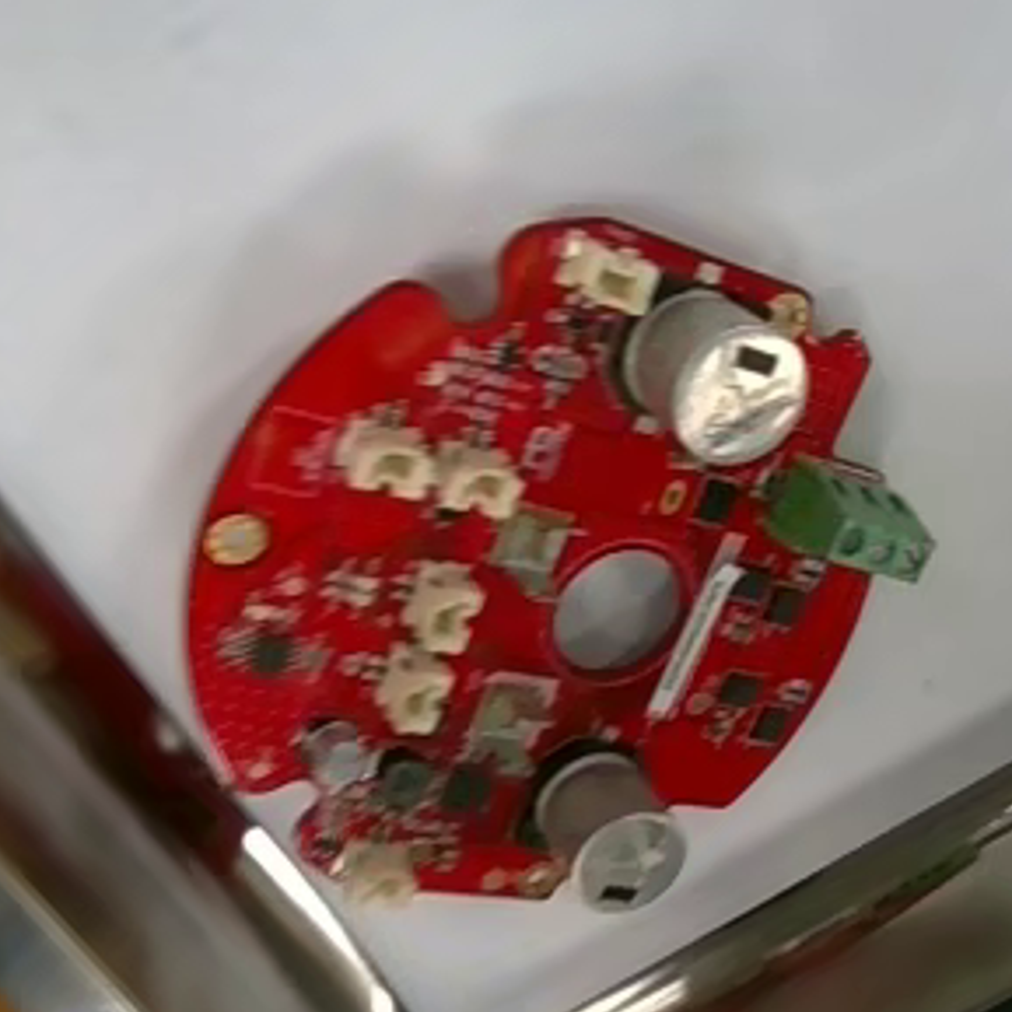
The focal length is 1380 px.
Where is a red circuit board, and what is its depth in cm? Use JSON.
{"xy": [295, 600], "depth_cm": 15.8}
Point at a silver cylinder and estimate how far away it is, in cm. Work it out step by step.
Position in the image: (604, 828)
Opposite edges: (565, 767), (654, 897)
Apparent span = √((654 − 565)² + (897 − 767)²) = 158 px
Real span ≈ 2.0 cm
Distance = focal length × real span ÷ apparent span = 1380 × 2.0 ÷ 158 = 17.5 cm
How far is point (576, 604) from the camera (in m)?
0.175
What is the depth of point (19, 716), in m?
0.158
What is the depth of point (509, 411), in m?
0.156
